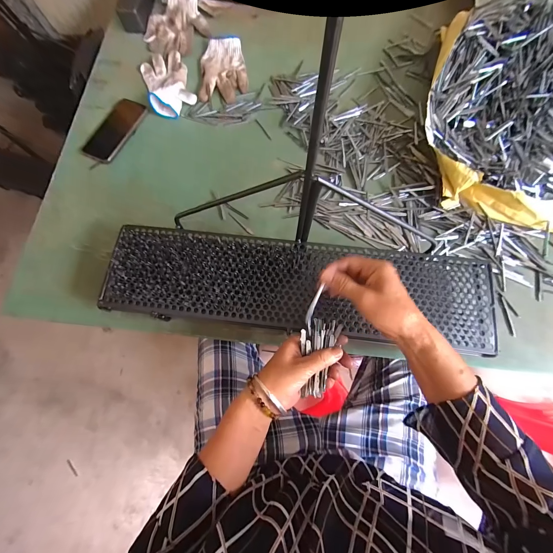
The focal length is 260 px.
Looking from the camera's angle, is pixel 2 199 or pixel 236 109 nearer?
pixel 236 109

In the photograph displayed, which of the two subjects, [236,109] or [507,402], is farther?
[507,402]

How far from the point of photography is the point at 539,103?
51.6 centimetres

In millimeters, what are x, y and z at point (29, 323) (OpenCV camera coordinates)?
(-1069, 203, 1132)

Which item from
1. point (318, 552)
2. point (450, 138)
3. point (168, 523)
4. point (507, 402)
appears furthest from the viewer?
point (507, 402)

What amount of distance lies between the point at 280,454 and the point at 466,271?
0.420 m

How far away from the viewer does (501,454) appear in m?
0.253

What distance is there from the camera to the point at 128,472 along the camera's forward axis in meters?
0.983

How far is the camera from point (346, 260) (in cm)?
32.6

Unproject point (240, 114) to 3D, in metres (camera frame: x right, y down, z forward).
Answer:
(-0.081, -0.367, 0.591)

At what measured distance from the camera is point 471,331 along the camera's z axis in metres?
0.400

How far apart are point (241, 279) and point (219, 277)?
3.4 cm

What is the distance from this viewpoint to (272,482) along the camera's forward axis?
1.097 ft

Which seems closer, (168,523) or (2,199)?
(168,523)

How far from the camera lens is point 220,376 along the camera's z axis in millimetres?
500

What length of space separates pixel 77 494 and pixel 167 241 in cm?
116.6

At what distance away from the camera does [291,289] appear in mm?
407

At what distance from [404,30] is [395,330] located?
804 mm

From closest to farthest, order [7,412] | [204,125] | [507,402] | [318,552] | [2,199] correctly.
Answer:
[318,552] → [204,125] → [507,402] → [7,412] → [2,199]

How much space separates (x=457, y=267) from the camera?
42.8cm

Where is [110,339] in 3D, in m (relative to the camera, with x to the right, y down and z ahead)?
(-0.687, 0.259, 1.083)

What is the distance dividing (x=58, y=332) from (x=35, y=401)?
0.967 feet

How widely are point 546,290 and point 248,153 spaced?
62.0 cm
